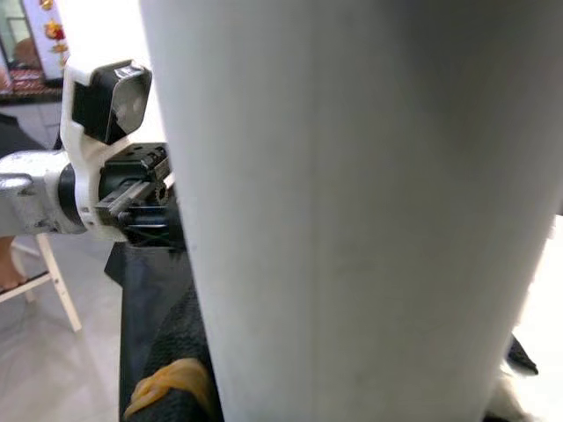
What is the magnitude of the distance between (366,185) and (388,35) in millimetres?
17

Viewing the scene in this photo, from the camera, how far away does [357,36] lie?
0.126ft

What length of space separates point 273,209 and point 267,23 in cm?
2.2

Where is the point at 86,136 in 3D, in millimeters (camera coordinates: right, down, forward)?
(-98, -36, 179)

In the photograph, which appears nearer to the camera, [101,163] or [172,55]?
[172,55]

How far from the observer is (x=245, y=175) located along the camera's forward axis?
47 mm

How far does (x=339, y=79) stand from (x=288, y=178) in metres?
0.01

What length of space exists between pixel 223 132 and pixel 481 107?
3.1 centimetres

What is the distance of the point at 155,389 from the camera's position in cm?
6.3

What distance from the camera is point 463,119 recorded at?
0.04 metres

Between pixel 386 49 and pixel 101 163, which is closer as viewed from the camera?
pixel 386 49

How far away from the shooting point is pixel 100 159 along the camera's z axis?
0.19 metres

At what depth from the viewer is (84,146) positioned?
0.18 meters

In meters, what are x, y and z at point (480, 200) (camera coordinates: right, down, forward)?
(0.025, -0.001, 0.045)

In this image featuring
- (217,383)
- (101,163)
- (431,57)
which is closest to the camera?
(431,57)

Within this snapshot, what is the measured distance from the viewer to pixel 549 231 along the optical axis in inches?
2.10

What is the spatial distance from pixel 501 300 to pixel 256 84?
0.157 ft

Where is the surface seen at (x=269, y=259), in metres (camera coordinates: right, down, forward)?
(-0.002, 0.007, 0.051)

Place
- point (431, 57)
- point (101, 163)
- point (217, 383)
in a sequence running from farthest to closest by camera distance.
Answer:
point (101, 163)
point (217, 383)
point (431, 57)

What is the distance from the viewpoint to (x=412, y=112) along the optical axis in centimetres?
4.0

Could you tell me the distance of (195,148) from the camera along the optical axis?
49 millimetres

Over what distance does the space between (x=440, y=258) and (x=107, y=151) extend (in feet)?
0.61

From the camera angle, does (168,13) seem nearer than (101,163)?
Yes
